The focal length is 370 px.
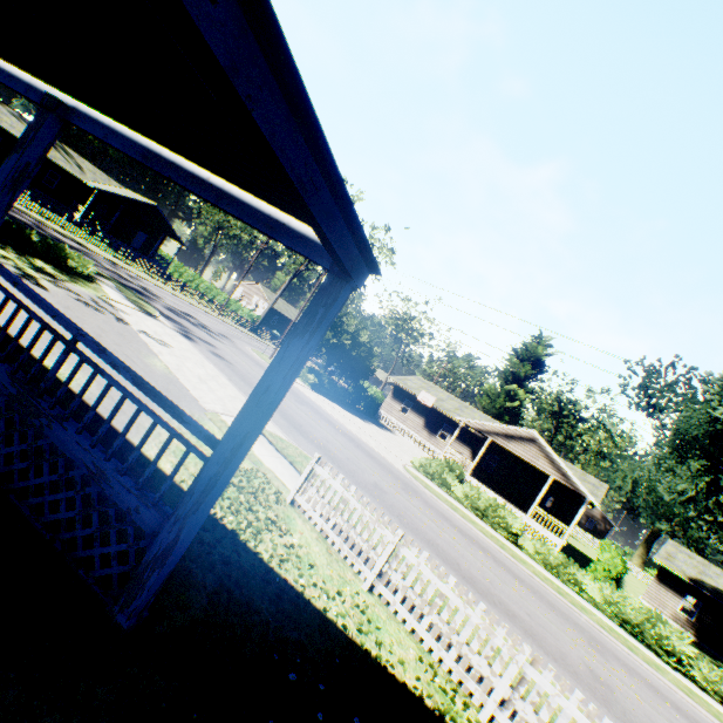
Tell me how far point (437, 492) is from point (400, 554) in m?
14.4

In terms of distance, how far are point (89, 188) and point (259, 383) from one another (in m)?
51.7

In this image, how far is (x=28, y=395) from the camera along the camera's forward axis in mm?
4429

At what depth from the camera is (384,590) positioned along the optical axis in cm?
694

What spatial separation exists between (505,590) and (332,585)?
843 centimetres

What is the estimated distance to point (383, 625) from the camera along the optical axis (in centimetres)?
640

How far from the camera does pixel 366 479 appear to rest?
14.5 metres

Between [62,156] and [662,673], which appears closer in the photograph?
[662,673]

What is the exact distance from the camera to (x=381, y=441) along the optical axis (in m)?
26.9

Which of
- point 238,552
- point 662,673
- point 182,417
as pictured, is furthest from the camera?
point 662,673

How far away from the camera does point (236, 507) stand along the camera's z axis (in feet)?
22.7

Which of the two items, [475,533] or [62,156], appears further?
[62,156]

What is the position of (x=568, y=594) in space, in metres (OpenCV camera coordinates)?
(9.17, 10.31, 16.70)

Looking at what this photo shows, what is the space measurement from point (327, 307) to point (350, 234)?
84 cm

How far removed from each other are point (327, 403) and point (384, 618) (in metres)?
21.7

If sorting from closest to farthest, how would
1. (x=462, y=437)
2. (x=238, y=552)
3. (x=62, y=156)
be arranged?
(x=238, y=552) < (x=462, y=437) < (x=62, y=156)

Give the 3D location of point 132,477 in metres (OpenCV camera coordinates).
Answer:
(-2.58, 1.31, 4.21)

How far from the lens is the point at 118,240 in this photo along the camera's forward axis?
4133cm

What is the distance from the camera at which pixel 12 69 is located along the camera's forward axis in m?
5.54

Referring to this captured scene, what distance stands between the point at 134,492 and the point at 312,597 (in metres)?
3.48

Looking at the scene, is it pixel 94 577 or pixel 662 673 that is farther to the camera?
pixel 662 673

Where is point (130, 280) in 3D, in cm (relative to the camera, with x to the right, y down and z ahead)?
(-1611, -562, 2600)

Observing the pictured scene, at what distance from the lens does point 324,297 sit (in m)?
3.77
